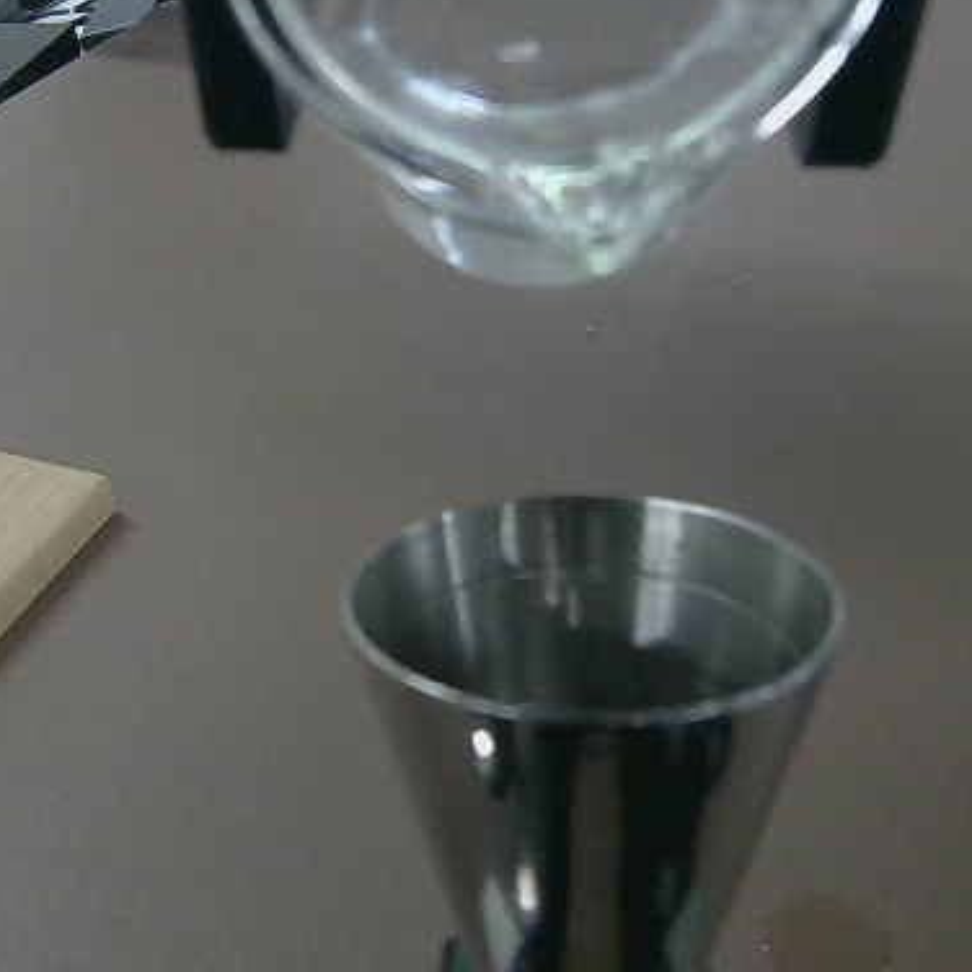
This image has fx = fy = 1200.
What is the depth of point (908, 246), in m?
0.577
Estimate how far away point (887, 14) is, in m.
0.097
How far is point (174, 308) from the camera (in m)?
0.564
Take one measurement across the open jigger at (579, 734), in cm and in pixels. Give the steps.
Physical size: about 3.8 cm
Edges: (386, 734), (802, 734)
Size in pixels = 802 - 386 = 416 px
